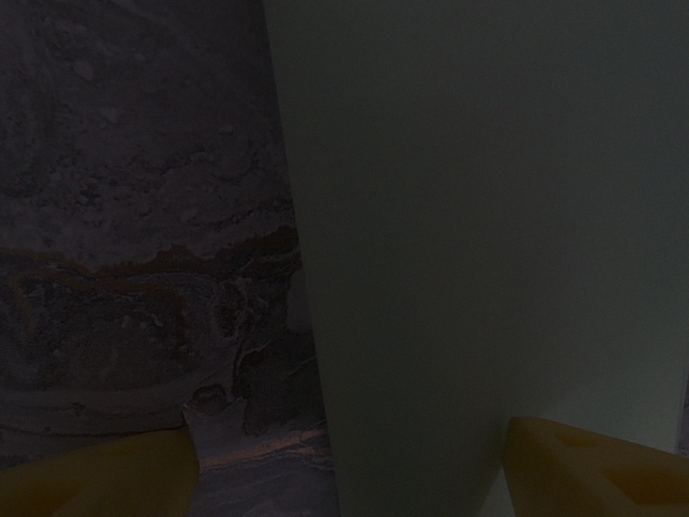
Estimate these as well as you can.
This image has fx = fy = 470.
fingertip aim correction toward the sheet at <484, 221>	Right: 1.0 in, up: 1.7 in
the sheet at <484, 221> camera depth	3.3 in
